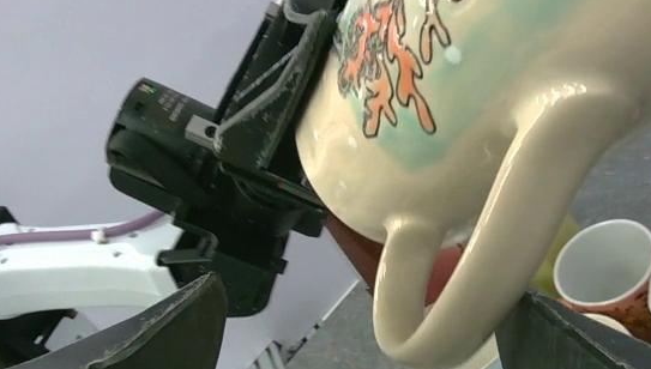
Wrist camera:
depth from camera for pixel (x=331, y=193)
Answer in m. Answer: about 0.175 meters
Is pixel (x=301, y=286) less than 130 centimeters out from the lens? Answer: yes
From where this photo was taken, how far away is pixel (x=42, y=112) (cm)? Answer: about 72.4 centimeters
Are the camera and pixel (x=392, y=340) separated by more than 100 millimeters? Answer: yes
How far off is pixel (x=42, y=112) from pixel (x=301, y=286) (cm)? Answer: about 45.7 centimeters
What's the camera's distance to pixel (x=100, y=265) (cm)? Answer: about 36.4 centimeters
